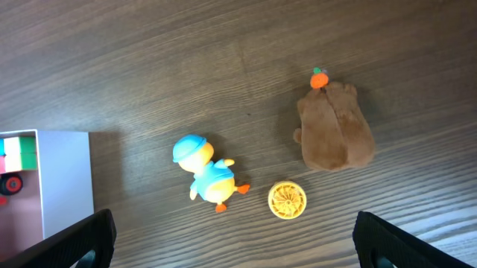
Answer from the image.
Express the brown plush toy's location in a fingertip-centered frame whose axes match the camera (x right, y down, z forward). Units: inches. [4.2, -1.2, 6.7]
